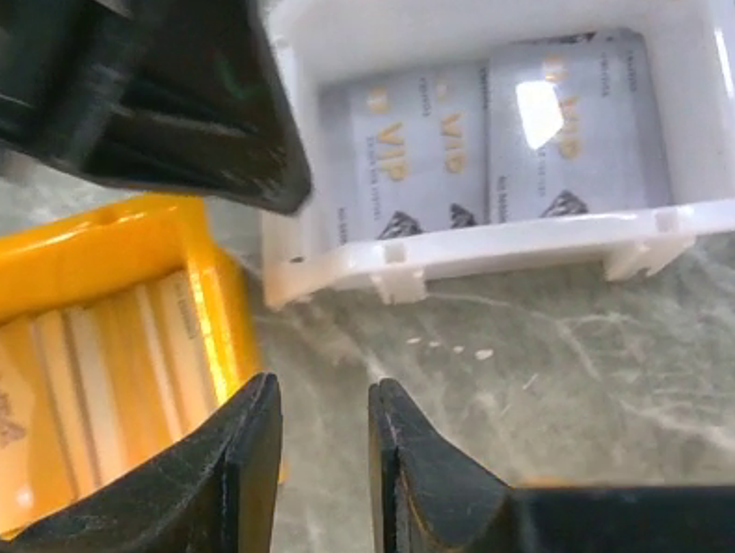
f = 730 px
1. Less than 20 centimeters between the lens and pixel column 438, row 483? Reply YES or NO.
YES.
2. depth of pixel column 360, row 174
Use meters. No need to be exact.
0.33 meters.
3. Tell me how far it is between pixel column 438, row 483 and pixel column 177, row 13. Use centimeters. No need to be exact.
14 centimeters.
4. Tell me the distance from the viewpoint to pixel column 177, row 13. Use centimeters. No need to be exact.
17 centimeters.
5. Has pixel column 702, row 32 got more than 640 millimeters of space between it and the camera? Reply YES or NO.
NO.
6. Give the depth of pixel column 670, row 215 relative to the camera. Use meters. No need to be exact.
0.24 meters.
